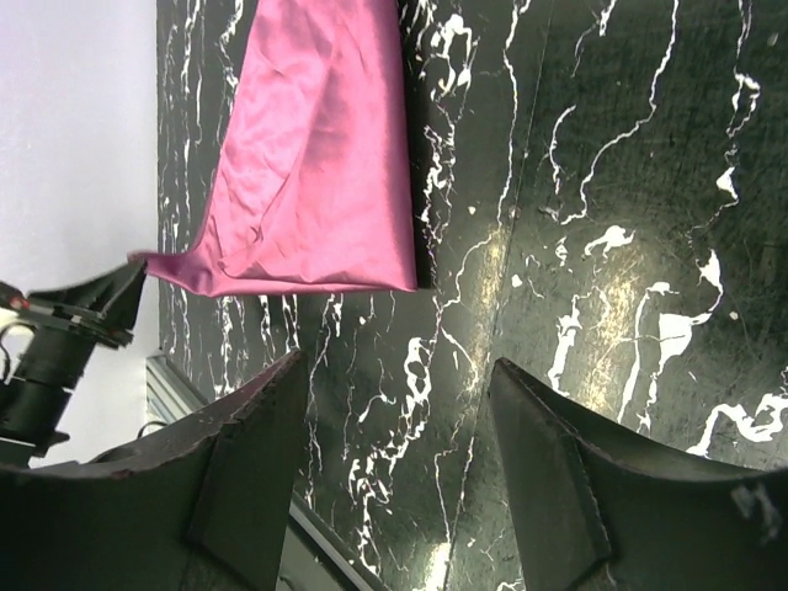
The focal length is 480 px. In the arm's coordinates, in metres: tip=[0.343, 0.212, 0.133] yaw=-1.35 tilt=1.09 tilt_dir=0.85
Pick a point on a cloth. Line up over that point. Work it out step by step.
Cloth: pixel (310, 208)
Spot straight below the gripper: (583, 328)
Offset right in the image ≈ -0.203 m
Offset up in the image ≈ 0.074 m
Image right, in the arm's axes = (cos(yaw), sin(yaw)) = (cos(-1.35), sin(-1.35)) = (0.219, -0.976)
Image up, in the arm's axes = (-sin(yaw), cos(yaw)) = (0.976, 0.219)
Move = offset right × image right + offset up × image up = -0.203 × (0.219, -0.976) + 0.074 × (0.976, 0.219) = (0.028, 0.214) m
Target = tip + move = (0.343, 0.212) + (0.028, 0.214) = (0.371, 0.426) m
Distance to move = √(0.028² + 0.214²) = 0.216 m
Already lined up (within 0.02 m)? 0.216 ≥ 0.02, so no
